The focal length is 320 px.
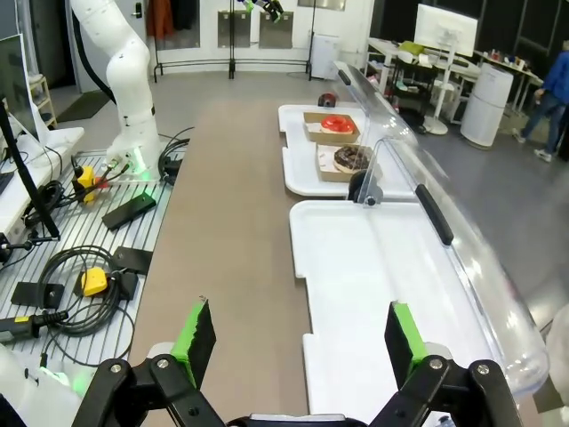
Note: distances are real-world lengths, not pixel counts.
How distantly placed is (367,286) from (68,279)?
0.659 meters

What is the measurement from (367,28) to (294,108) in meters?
3.675

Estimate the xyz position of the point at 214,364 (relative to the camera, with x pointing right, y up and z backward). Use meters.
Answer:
(-0.095, -0.190, -0.398)

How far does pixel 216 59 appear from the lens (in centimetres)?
396.5

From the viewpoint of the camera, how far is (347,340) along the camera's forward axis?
429mm

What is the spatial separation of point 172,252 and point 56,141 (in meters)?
0.860

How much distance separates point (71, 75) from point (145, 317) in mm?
4948

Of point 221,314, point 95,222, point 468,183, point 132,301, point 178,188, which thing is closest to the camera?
point 221,314

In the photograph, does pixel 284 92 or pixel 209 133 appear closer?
pixel 209 133

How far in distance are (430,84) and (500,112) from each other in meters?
0.803

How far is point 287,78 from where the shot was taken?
399.4 cm

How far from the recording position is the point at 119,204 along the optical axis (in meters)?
0.839

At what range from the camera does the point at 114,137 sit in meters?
2.591

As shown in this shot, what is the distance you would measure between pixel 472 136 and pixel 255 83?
263.6 cm

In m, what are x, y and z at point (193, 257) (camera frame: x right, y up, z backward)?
(-0.157, -0.059, -0.532)

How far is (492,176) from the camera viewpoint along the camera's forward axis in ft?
8.105

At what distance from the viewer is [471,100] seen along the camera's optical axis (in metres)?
2.799

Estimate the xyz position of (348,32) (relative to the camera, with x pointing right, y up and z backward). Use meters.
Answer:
(0.832, 2.534, -3.723)

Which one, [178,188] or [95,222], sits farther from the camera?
[95,222]

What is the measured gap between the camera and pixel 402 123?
578 mm

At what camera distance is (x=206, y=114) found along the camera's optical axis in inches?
37.48

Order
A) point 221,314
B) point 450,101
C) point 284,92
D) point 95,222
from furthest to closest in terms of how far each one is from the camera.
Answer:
point 284,92 → point 450,101 → point 95,222 → point 221,314

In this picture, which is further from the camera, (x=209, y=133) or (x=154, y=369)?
(x=209, y=133)
